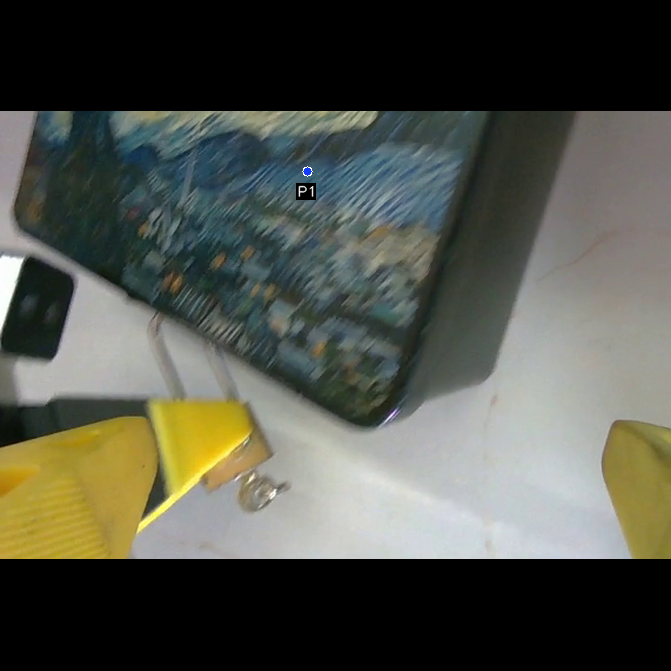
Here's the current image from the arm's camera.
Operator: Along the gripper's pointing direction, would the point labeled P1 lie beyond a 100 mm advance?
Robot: no
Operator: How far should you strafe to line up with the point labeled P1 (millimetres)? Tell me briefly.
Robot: For the point labeled P1: 21 mm to the left.
